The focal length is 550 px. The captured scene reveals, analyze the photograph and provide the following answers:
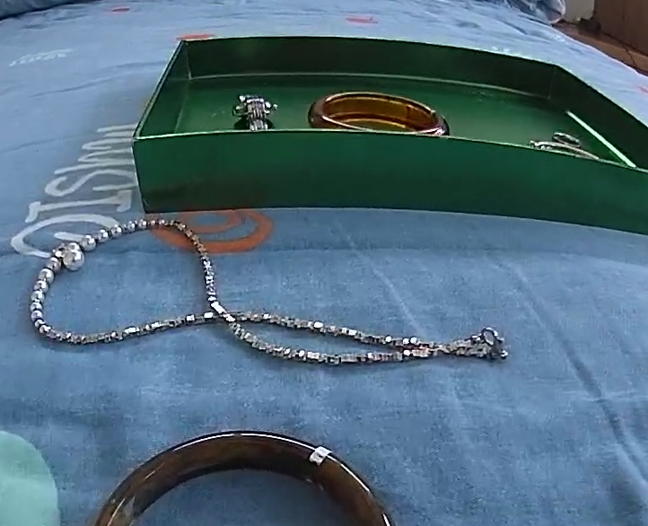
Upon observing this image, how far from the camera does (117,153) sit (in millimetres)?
287

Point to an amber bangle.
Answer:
(374, 115)

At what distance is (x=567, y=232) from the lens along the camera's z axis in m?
0.239

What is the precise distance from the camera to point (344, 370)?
0.162 metres

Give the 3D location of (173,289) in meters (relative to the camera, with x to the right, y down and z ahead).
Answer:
(-0.052, 0.008, 0.188)

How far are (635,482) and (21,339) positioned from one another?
200 millimetres

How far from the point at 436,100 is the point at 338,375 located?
0.287 m

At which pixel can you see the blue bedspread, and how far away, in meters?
(521, 433), 0.146 meters

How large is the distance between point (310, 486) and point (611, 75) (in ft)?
2.470

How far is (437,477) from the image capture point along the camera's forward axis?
134 millimetres

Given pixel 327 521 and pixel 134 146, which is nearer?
pixel 327 521

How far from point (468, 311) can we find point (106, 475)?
12.7cm

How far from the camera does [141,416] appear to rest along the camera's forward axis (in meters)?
0.144

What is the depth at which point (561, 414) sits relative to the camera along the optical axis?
0.153 metres

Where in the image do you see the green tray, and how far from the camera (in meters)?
[433, 183], 0.236 meters

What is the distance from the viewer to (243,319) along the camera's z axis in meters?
0.176

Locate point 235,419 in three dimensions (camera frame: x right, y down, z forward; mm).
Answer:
(-24, 43, 145)

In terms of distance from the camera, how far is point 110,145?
296mm

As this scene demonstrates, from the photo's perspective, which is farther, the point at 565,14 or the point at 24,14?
the point at 565,14

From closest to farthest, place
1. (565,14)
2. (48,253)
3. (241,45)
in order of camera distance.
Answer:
1. (48,253)
2. (241,45)
3. (565,14)
